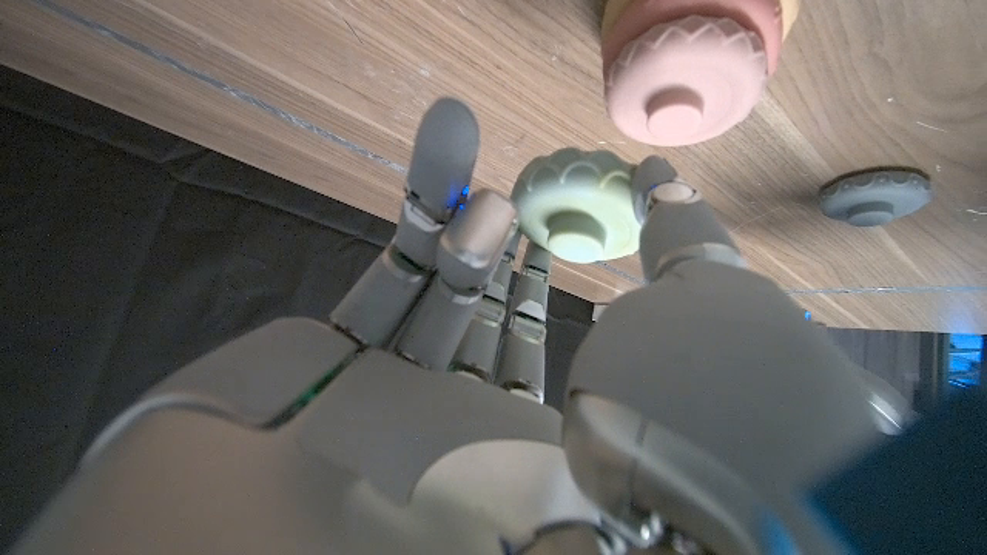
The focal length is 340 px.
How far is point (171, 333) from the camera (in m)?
0.521
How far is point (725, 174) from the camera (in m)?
0.310
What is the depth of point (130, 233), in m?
0.505
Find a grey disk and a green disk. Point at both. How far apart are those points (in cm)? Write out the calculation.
Grey disk: pixel (873, 195), depth ≈ 26.5 cm
Green disk: pixel (582, 207), depth ≈ 13.0 cm
Gap across the image ≈ 26.0 cm
Depth gap = 26.5 − 13.0 = 13.5 cm
Straight-line distance = √(gap across the image² + depth gap²) = √(26.0² + 13.5²) = 29.3 cm
